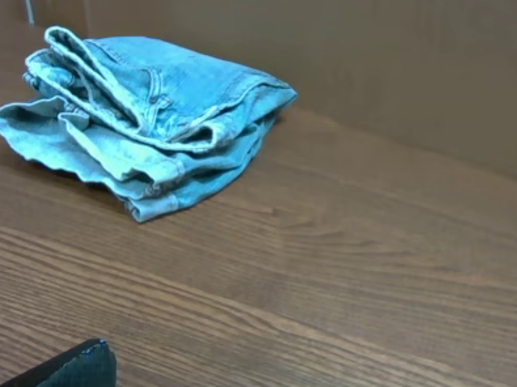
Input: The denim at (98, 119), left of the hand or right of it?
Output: Left
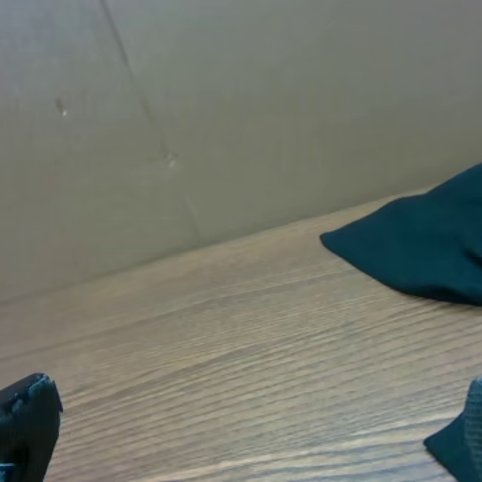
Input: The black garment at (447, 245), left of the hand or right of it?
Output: Right
